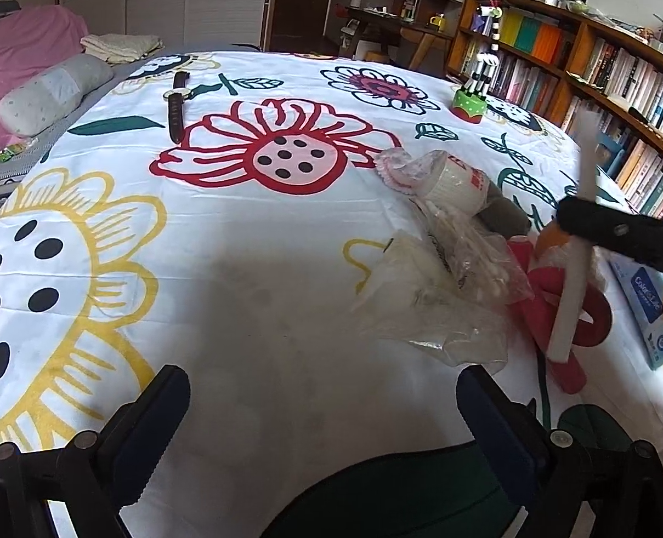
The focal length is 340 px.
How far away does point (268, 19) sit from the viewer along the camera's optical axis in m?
2.70

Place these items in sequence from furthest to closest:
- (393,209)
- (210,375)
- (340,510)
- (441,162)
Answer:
(393,209), (441,162), (210,375), (340,510)

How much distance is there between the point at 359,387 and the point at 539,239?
0.17 meters

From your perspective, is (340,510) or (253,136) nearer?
(340,510)

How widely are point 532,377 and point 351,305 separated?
10.9cm

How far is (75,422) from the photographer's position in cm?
9.8

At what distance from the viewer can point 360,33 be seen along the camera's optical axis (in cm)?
232.2

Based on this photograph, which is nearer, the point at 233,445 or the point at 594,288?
the point at 233,445

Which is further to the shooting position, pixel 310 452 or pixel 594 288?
pixel 594 288

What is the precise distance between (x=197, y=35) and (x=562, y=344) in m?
3.70

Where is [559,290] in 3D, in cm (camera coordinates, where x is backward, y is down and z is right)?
(-14.9, 1.1, 12.0)

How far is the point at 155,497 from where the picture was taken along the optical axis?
90 mm

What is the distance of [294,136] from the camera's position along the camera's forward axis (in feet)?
0.87

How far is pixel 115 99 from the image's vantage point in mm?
289

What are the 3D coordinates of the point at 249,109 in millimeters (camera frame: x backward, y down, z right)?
(-286, -150, -77)

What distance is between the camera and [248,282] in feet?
0.54

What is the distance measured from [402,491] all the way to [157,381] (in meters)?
0.10

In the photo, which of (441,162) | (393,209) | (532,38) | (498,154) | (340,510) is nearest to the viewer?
(340,510)

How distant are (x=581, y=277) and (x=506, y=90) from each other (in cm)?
156.8

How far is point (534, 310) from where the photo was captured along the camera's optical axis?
0.513 ft

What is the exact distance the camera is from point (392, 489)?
110 millimetres

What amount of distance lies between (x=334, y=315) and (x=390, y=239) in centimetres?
6.7

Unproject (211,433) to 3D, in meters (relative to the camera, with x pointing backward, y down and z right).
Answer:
(-0.113, 0.063, -0.046)
